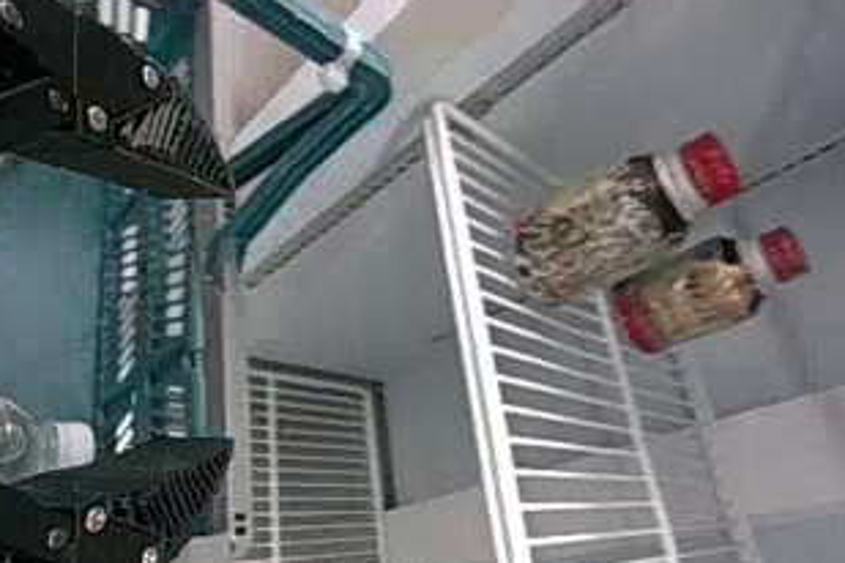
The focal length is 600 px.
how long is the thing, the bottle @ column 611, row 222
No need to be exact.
13 cm.
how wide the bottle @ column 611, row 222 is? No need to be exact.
6 cm.
